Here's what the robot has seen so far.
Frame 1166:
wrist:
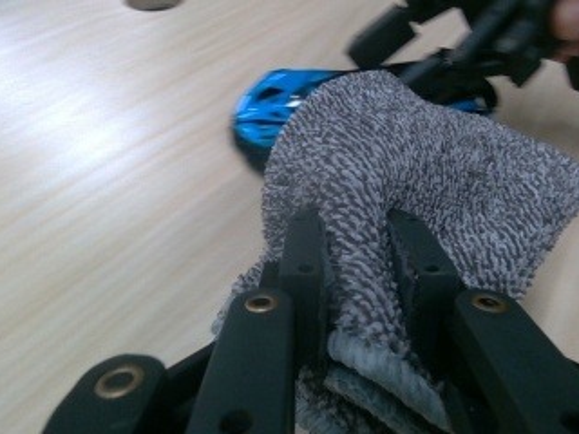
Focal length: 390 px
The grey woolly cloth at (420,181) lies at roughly 10 centimeters from the camera.
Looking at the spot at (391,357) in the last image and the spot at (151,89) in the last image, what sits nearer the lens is the spot at (391,357) in the last image.
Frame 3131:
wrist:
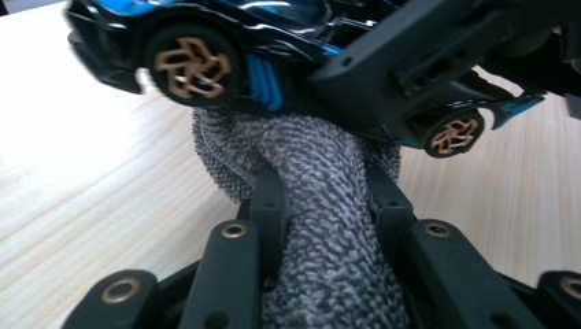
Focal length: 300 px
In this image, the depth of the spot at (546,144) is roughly 27 centimeters.
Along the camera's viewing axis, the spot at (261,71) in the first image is 28 centimeters out.
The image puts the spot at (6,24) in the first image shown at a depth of 31 centimeters.
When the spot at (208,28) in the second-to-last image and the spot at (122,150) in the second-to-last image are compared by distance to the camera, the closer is the spot at (122,150) in the second-to-last image.
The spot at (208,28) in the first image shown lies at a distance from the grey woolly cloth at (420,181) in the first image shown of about 28 centimeters.
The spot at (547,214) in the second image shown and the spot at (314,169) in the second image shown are 23 centimeters apart.
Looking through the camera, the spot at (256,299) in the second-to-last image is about 7 centimeters away.
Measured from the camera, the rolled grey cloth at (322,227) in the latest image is 6 centimeters away.
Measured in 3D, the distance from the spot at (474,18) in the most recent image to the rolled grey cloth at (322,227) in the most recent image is 6 centimeters.
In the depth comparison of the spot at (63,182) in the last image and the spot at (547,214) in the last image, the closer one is the spot at (63,182) in the last image.
